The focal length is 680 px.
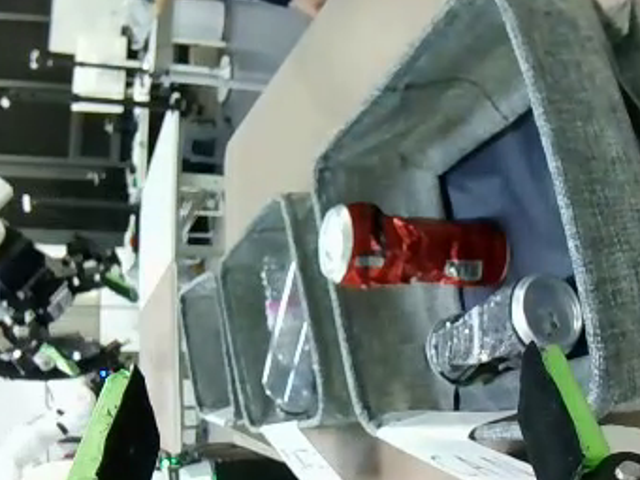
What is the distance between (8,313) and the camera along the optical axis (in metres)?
0.65

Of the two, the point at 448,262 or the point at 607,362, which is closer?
the point at 607,362

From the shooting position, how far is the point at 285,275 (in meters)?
0.88

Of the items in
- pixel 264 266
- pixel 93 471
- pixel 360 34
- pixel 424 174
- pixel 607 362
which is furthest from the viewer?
pixel 264 266

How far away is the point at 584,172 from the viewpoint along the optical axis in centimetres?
27.9

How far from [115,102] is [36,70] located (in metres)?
0.72

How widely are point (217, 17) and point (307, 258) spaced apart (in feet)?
14.86

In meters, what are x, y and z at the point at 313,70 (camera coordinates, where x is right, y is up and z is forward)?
(-0.009, 0.226, 0.901)

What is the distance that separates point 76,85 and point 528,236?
546.4cm

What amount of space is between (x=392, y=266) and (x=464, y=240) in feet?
0.18

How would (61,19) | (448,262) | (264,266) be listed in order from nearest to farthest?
(448,262)
(264,266)
(61,19)

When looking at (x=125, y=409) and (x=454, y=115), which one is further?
(x=454, y=115)

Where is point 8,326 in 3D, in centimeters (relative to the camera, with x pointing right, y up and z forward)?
(-31.6, -9.0, 64.7)

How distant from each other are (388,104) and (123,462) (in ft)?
1.17

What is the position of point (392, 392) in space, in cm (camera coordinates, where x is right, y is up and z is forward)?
(5.7, -12.0, 53.1)

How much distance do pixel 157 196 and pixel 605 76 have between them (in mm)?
2392

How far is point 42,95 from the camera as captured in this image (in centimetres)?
538.6

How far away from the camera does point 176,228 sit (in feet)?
7.33

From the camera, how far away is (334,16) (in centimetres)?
83.2

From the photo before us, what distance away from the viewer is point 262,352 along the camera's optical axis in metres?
0.86

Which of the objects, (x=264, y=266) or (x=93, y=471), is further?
(x=264, y=266)

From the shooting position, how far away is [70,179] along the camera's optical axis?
235.73 inches

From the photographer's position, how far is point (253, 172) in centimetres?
120.2
